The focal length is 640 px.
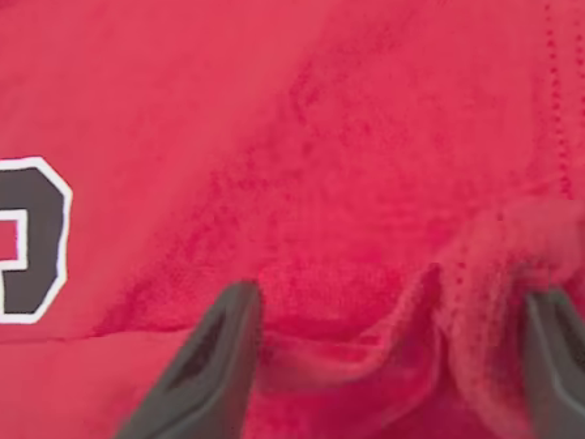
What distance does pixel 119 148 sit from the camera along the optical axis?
0.168 metres

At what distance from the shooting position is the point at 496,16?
12.0cm

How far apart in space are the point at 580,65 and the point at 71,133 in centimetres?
12.8

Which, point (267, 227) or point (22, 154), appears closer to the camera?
point (267, 227)

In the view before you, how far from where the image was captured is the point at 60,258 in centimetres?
17.0

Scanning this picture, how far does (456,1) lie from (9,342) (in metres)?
0.134

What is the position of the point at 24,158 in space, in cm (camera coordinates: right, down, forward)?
(-7.2, -1.6, 18.6)

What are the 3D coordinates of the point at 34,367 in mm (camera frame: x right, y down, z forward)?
(-58, 34, 156)

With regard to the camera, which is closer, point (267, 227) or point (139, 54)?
point (267, 227)

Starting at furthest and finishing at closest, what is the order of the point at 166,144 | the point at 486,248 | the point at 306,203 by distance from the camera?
the point at 166,144, the point at 306,203, the point at 486,248

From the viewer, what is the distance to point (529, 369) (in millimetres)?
94

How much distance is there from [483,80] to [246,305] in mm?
61

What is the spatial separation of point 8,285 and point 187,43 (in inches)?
3.09

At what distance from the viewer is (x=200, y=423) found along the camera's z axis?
0.081m

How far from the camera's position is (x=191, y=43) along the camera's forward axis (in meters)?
0.164

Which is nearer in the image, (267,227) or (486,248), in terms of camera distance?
(486,248)

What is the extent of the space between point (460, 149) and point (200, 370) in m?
0.063

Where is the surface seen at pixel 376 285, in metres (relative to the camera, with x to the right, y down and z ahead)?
(0.016, 0.013, 0.123)

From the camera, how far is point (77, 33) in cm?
18.7

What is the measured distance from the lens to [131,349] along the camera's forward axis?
0.145 m

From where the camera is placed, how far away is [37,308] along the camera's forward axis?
17.1 centimetres

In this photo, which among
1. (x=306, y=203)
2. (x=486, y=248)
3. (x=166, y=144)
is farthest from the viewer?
(x=166, y=144)

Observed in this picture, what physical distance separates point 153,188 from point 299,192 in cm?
4.0
